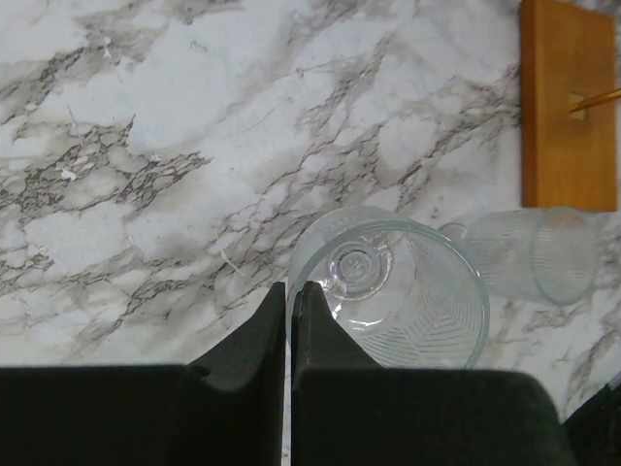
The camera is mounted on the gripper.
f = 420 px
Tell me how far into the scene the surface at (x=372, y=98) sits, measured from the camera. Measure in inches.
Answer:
14.2 in.
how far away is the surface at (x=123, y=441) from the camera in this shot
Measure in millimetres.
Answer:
30 mm.
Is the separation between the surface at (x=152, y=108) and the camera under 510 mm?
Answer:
Yes.
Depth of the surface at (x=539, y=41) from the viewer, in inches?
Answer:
16.0 in.
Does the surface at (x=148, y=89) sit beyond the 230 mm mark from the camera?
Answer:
Yes.
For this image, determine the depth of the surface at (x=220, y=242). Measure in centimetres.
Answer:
30.9 cm.
